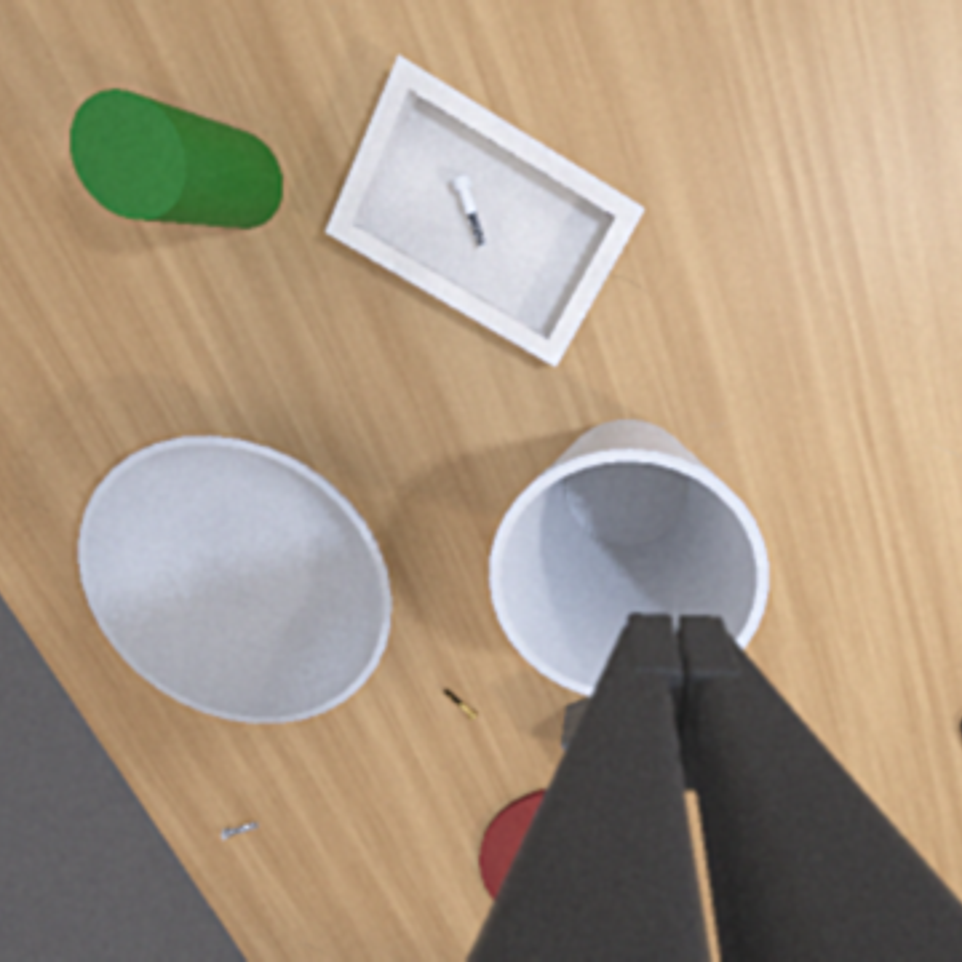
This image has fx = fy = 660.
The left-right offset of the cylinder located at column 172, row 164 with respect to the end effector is 13.3 cm left.
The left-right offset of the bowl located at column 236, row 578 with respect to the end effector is 16.9 cm left.
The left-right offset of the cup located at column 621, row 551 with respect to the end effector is 0.5 cm left.
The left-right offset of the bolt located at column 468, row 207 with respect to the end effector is 6.0 cm left.
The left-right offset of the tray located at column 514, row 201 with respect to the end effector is 4.5 cm left.
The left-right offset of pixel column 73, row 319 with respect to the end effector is 21.9 cm left.
